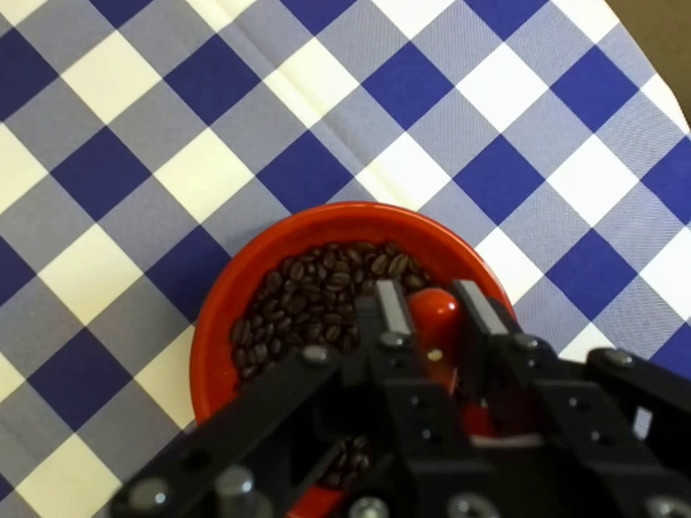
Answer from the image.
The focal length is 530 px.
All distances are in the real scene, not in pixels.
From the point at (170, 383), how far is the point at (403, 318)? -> Around 20.7 centimeters.
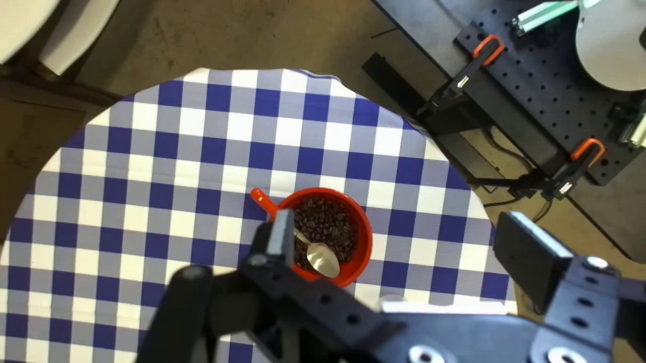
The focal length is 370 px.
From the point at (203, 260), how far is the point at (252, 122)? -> Around 25.1 centimeters.
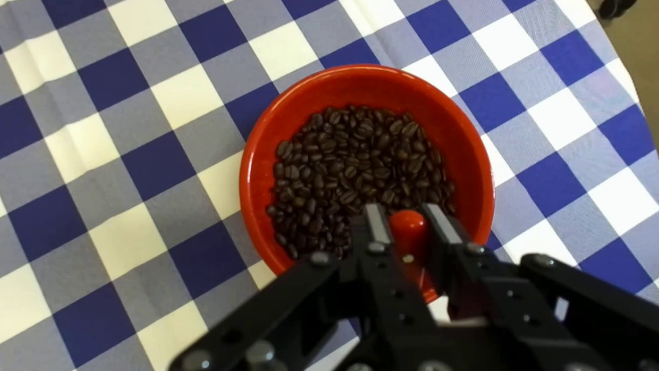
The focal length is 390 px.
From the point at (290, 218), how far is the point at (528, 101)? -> Around 22.8 centimeters.
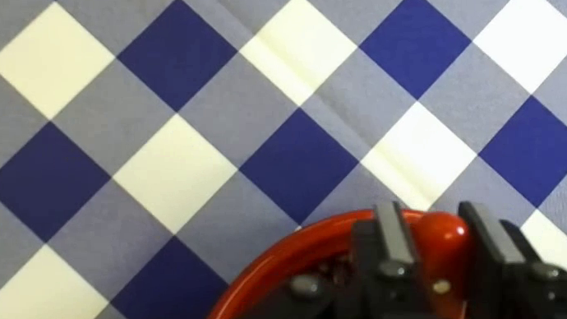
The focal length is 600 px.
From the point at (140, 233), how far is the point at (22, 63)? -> Around 10.3 centimeters.
